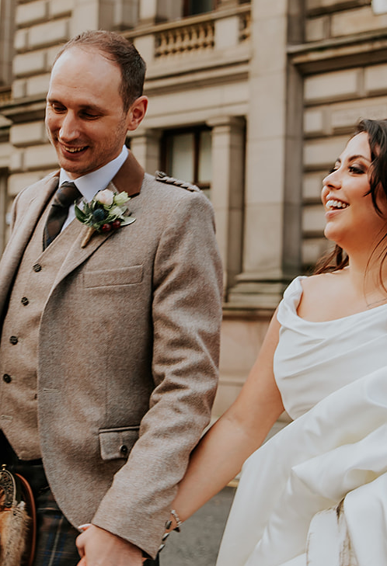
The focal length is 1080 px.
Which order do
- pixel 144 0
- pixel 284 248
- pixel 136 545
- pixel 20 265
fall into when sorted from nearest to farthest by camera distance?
pixel 136 545 → pixel 20 265 → pixel 284 248 → pixel 144 0

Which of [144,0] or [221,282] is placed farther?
[144,0]

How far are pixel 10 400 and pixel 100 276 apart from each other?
14.6 inches

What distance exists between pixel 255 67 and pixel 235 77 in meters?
0.49

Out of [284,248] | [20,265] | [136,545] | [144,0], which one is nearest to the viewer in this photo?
[136,545]

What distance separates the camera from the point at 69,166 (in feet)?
8.26

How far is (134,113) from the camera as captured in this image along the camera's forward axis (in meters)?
2.54

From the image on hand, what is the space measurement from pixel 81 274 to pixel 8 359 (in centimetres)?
28

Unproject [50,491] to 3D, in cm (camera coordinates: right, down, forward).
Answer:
(-33, 47, 245)

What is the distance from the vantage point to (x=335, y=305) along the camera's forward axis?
2533 millimetres

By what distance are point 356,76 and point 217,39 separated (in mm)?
2655

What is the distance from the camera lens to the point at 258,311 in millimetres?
14999

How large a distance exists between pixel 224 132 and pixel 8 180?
672cm

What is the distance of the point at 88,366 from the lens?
244cm

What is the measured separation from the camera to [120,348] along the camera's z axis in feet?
8.02

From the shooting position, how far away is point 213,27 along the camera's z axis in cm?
1677

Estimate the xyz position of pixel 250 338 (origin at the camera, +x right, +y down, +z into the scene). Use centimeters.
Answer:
(80, 79, 1518)

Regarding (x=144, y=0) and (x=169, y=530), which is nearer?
(x=169, y=530)

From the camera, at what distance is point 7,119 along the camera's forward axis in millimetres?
21190

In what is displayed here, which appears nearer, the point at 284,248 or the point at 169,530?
the point at 169,530

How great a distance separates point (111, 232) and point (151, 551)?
0.73 meters

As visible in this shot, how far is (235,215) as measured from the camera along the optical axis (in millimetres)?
16241

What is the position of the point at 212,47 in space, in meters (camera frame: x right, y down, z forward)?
(0.29, -3.64, 16.77)
